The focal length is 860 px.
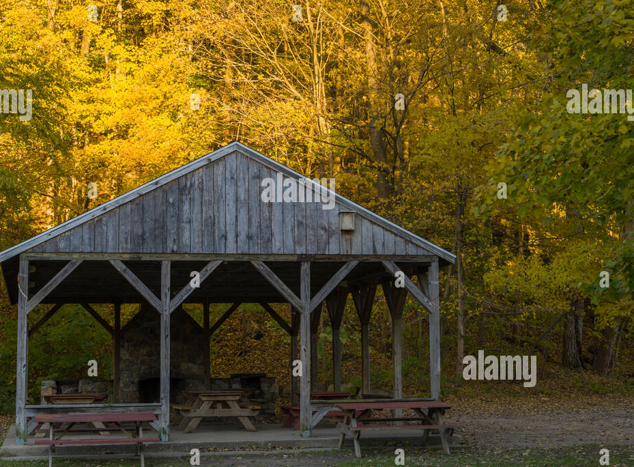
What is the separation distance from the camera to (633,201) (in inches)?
484

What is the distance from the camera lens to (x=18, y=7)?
1024 inches

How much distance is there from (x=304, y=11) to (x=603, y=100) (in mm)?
18515

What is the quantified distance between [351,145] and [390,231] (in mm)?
12594

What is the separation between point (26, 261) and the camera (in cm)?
1341

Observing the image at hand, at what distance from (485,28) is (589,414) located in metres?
12.1

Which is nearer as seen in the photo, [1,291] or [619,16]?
[619,16]

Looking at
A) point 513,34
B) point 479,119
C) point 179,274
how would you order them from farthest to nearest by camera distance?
point 513,34 → point 479,119 → point 179,274

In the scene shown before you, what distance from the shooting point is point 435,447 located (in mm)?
14326

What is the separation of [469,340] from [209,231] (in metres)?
16.7

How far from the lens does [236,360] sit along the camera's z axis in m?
26.5

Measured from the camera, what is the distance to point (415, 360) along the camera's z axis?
1023 inches

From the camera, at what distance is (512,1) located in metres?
26.2

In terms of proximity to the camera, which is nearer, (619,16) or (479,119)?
(619,16)

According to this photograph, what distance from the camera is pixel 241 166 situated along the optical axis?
14.3m

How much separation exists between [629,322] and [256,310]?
1179cm

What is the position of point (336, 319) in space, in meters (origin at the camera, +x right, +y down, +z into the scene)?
(0.43, 1.94, 19.29)

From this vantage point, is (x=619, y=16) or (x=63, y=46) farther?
(x=63, y=46)

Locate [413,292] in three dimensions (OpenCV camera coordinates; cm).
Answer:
(166, 102, 1485)

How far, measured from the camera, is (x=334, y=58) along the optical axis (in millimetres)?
28605

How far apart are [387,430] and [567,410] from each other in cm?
951

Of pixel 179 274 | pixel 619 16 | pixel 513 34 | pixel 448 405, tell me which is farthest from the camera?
pixel 513 34

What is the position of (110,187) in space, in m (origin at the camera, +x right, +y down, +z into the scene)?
(-5.92, -1.32, 24.49)
